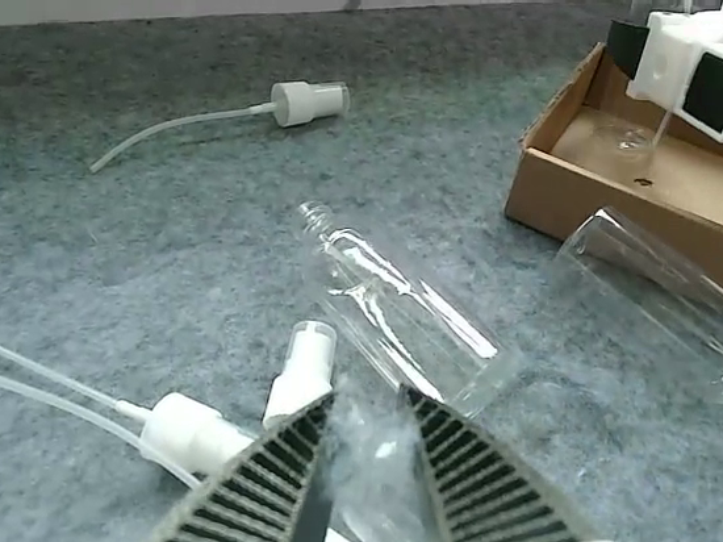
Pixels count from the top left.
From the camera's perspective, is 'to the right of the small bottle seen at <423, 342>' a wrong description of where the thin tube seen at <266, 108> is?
yes

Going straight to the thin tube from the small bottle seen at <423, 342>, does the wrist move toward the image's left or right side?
left

